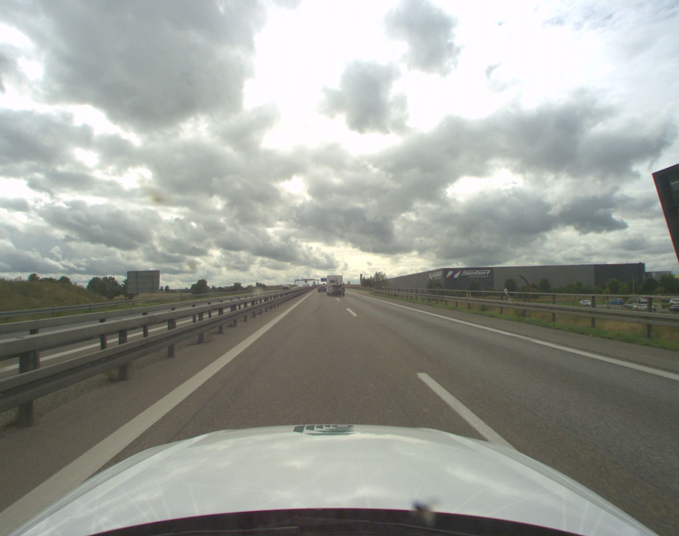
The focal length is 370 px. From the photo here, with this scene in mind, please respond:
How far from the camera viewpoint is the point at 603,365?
6865 mm

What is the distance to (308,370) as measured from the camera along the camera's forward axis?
6469 millimetres

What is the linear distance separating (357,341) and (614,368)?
5316 millimetres

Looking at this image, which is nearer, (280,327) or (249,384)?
(249,384)

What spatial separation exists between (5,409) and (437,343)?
8.51 meters

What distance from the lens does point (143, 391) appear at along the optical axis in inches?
202

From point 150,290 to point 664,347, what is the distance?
4677 cm

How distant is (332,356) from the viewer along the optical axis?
775 cm

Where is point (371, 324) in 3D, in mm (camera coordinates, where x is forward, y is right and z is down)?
(14079, 1192, 2130)

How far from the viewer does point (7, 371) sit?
655 centimetres

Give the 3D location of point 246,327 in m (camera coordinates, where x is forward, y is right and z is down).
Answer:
(13.50, -3.53, 2.18)

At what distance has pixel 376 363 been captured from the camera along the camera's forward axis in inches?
275

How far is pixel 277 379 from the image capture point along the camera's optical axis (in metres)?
5.84

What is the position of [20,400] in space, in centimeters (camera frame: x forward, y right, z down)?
(345, -321, 131)

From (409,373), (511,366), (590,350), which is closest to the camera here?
(409,373)

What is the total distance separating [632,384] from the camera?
5.59 m

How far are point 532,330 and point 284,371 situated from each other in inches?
353

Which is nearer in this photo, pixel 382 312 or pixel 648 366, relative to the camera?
pixel 648 366

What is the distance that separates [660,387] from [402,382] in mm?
3613

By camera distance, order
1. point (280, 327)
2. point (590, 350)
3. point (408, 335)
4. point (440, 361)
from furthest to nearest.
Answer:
point (280, 327)
point (408, 335)
point (590, 350)
point (440, 361)

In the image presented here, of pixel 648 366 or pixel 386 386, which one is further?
pixel 648 366

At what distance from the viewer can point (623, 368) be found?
662 cm

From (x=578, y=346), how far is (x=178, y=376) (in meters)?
8.90
